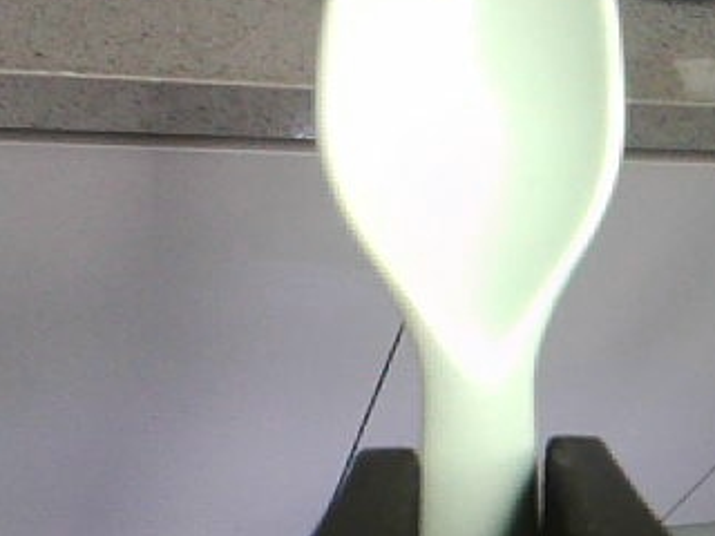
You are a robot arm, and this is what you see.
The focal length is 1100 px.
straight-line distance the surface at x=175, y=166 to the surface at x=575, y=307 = 32.2 centimeters
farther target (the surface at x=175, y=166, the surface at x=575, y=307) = The surface at x=575, y=307
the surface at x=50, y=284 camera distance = 69.4 centimeters
